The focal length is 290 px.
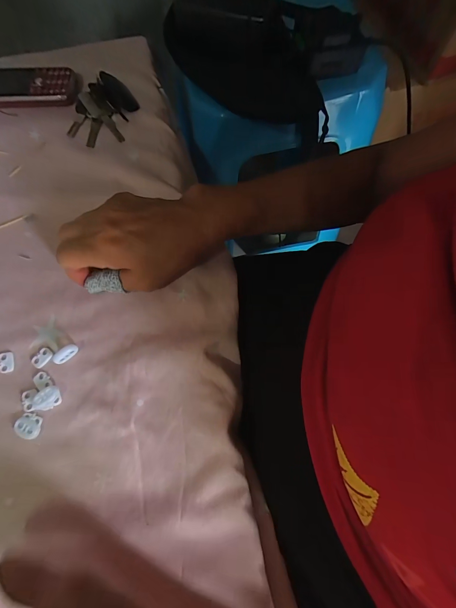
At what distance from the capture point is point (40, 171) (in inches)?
13.14

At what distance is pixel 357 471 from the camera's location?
15.1 centimetres

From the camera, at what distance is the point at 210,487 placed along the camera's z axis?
0.772 feet

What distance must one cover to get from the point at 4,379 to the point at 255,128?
1.357 feet

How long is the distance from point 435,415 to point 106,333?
0.255m

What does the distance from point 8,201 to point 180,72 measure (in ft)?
0.877

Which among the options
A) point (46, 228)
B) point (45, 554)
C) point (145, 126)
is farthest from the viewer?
point (145, 126)

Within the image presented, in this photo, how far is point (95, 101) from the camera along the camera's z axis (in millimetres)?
357

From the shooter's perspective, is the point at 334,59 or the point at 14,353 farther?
the point at 334,59

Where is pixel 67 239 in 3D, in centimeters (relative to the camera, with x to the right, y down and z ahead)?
(-13.6, -5.5, 24.9)

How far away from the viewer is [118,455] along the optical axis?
242 millimetres

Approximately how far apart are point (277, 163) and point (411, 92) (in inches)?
12.86

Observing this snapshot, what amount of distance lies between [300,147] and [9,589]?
54.9 cm

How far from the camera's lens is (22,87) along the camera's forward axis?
356 millimetres

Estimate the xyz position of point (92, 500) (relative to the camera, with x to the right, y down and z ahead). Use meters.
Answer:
(-0.107, 0.156, 0.233)

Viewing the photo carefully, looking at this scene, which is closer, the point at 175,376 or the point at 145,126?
the point at 175,376

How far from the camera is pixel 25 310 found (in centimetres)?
28.5

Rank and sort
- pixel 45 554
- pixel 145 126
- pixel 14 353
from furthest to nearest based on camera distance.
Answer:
pixel 145 126, pixel 14 353, pixel 45 554

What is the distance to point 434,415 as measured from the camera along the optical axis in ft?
0.446

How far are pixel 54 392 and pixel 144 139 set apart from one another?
0.942 ft

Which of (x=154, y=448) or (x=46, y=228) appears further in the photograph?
(x=46, y=228)

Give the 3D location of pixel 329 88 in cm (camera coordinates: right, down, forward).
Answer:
(13.6, -28.9, 39.6)

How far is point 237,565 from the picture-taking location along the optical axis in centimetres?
22.1
